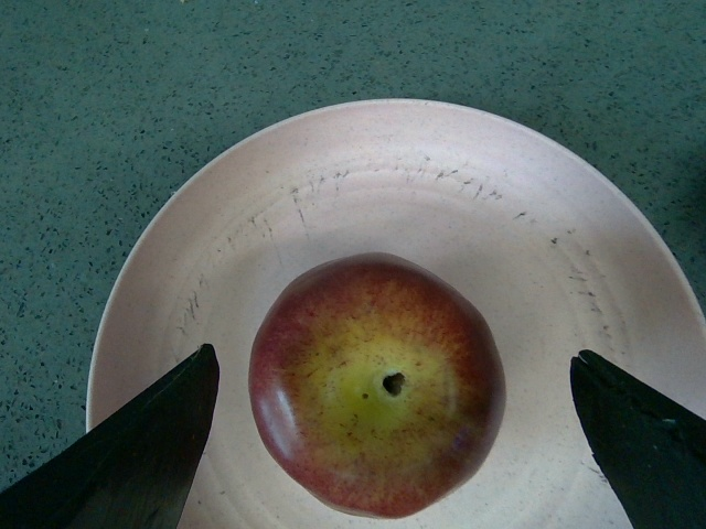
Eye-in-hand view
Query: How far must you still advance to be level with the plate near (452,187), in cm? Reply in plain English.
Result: The forward distance from the fingertips along the gripper's pointing direction to the plate is 11.8 cm.
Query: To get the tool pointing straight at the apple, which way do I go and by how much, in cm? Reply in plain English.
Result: To point right at the apple, I need to shift 0.3 cm to the left and 0.9 cm down.
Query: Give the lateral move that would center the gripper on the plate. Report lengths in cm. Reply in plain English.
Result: The side offset from the fingertips to the plate works out to 3.8 cm to the right.
